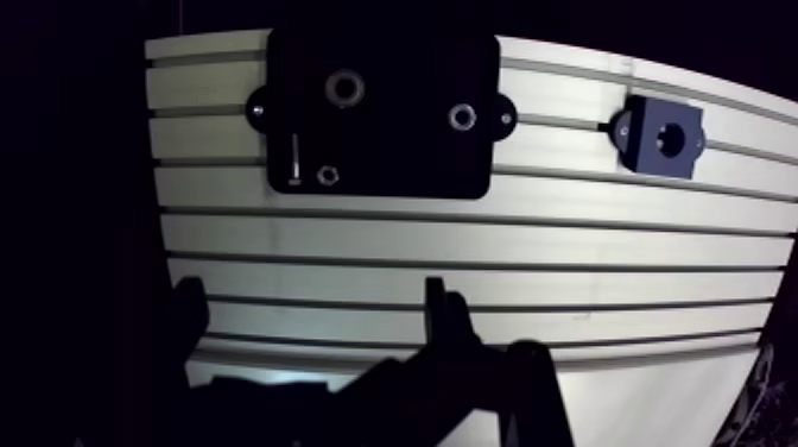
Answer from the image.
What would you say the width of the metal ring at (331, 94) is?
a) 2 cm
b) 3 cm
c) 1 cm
b

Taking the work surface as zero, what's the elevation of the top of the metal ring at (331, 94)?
2 cm.

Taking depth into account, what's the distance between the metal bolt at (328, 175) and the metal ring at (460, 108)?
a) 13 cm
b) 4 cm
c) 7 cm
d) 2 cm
a

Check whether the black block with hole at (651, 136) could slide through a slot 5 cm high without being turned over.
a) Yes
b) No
a

